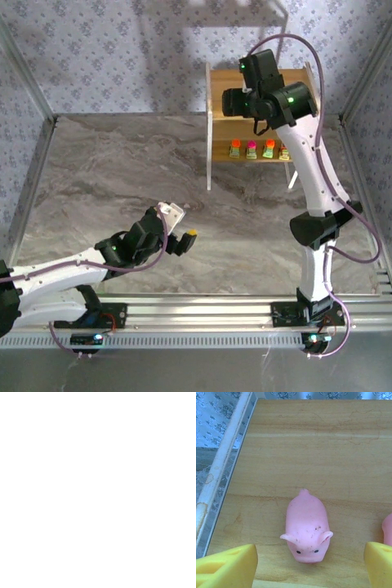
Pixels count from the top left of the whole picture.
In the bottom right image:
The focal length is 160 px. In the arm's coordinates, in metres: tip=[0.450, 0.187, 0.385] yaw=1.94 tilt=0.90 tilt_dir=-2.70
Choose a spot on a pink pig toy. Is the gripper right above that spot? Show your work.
Pink pig toy: pixel (306, 527)
Spot straight below the gripper: (311, 551)
Gap right in the picture ≈ -0.003 m
Gap up in the picture ≈ 0.015 m
Picture right, in the arm's axes = (cos(yaw), sin(yaw)) = (cos(1.94), sin(1.94)) = (-0.361, 0.933)
Picture up, in the arm's axes = (-sin(yaw), cos(yaw)) = (-0.933, -0.361)
Move = gap right · picture right + gap up · picture up = -0.003 · (-0.361, 0.933) + 0.015 · (-0.933, -0.361) = (-0.013, -0.008) m
Goal = tip + move = (0.450, 0.187) + (-0.013, -0.008) = (0.437, 0.179) m
Length of the move = √((-0.013)² + (-0.008)²) = 0.015 m
Lined up (within 0.02 m)? 0.015 < 0.02, so yes
